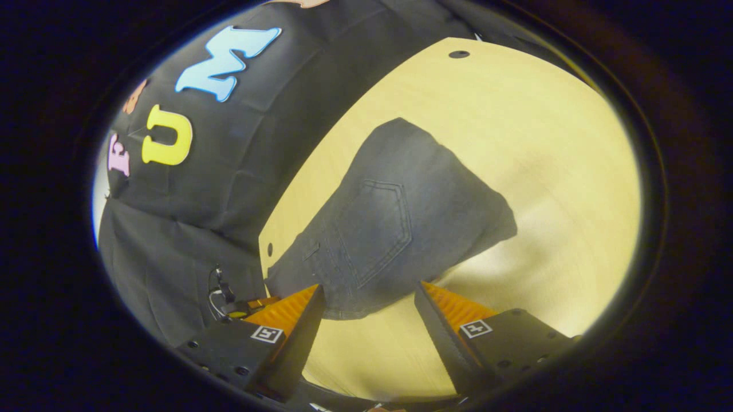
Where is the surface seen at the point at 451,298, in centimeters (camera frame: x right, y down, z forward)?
(6.2, 5.9, 11.1)

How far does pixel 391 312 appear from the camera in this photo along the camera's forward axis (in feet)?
0.770

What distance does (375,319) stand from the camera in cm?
25.0

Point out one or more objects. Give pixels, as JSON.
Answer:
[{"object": "back pocket", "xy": [372, 229]}]

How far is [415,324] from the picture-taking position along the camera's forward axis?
0.205 metres

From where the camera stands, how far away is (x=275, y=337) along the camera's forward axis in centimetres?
6.5

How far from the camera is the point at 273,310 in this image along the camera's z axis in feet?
0.330

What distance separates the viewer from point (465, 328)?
0.223 ft

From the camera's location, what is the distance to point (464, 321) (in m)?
0.079

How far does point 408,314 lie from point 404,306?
14 millimetres

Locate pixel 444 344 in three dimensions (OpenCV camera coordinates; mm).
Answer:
(44, 73, 73)

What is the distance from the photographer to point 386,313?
0.240 m
